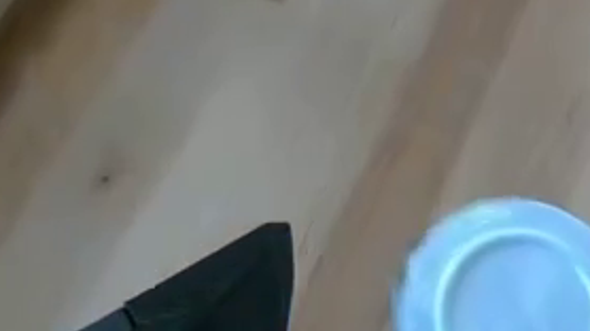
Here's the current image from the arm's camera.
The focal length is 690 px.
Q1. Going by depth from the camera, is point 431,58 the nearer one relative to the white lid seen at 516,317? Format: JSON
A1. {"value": false}

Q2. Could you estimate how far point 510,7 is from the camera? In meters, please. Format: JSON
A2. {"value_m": 0.26}

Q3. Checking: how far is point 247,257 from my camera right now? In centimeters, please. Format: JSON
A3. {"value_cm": 9}

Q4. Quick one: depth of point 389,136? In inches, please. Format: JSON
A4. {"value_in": 10}

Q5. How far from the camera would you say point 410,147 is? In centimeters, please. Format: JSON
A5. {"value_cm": 25}

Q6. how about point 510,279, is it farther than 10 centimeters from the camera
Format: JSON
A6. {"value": true}

